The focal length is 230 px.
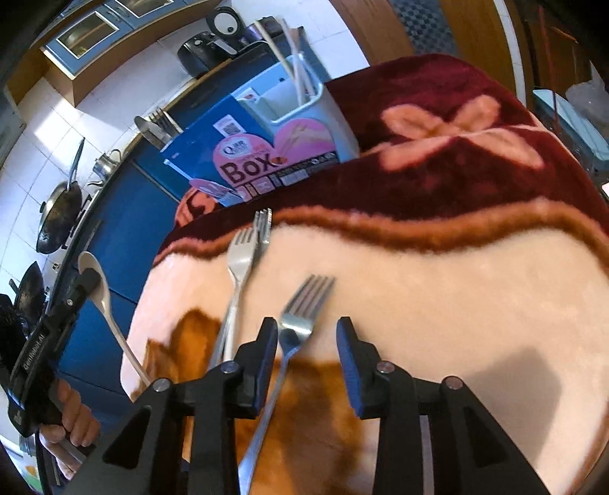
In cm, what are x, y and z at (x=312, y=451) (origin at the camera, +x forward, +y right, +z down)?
(9.5, 0.4, 10.0)

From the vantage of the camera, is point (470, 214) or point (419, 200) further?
point (419, 200)

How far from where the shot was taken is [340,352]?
10.2 centimetres

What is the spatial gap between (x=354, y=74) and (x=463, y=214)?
0.394m

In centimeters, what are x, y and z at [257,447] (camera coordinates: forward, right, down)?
(10.9, -3.0, 11.4)

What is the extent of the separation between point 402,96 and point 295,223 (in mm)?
212

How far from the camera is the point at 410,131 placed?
196mm

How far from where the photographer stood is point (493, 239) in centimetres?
9.8

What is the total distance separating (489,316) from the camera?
0.084 m

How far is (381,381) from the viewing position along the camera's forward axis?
7.3 cm

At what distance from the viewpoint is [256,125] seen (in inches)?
6.58

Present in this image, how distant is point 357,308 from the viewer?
127mm

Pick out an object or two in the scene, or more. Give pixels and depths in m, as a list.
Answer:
- metal fork (301, 316): 0.129 m

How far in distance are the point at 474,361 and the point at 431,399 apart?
36 millimetres

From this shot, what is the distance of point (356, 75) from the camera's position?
0.325 m

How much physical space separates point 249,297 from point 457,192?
168 mm

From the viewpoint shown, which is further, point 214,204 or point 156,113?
point 214,204

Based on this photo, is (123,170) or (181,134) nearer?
(181,134)
